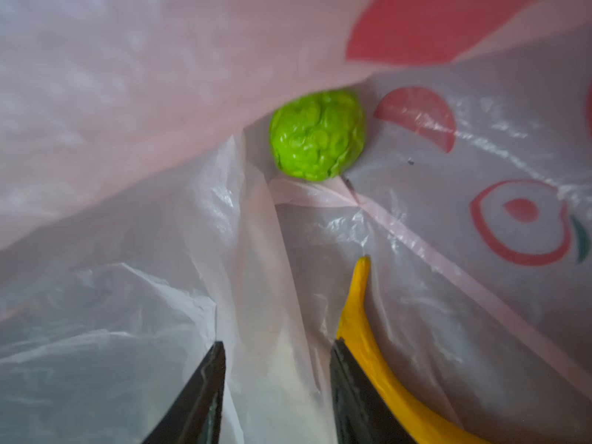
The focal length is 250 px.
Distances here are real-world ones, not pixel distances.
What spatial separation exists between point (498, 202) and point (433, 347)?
0.094 m

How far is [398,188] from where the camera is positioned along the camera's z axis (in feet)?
0.621

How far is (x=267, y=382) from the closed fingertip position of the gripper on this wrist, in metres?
0.124

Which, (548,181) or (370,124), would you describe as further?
(370,124)

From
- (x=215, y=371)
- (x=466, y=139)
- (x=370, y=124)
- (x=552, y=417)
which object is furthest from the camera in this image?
(x=370, y=124)

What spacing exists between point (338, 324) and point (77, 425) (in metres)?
0.219

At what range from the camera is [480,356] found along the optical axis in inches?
6.22

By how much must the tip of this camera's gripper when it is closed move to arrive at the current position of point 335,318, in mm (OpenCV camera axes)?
(38, 18, 93)

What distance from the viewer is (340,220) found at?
0.656ft

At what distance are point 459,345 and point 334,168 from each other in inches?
5.11

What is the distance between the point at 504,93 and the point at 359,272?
14.6 centimetres

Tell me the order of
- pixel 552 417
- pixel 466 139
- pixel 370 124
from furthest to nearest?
1. pixel 370 124
2. pixel 466 139
3. pixel 552 417

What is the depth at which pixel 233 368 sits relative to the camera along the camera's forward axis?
20.9 cm

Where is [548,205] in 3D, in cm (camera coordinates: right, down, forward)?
(14.5, -0.9, 16.0)

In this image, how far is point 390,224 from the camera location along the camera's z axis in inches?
7.35

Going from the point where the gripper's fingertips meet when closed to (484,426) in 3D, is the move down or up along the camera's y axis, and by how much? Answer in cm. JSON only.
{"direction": "down", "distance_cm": 5.8}

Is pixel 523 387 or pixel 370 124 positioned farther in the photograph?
pixel 370 124

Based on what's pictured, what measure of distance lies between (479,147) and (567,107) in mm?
47

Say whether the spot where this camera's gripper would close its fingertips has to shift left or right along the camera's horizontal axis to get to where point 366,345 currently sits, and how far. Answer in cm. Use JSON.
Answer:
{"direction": "right", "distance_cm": 5.4}

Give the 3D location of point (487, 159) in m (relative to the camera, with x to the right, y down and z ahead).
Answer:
(0.123, -0.038, 0.173)

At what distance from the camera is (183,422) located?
6.0 centimetres

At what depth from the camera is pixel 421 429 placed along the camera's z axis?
0.480ft

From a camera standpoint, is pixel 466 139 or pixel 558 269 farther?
pixel 466 139

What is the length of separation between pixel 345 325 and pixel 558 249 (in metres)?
0.127

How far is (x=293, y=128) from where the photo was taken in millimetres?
175

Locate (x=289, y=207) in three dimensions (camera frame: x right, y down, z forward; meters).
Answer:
(-0.007, -0.012, 0.217)

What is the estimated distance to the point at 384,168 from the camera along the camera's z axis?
19.5cm
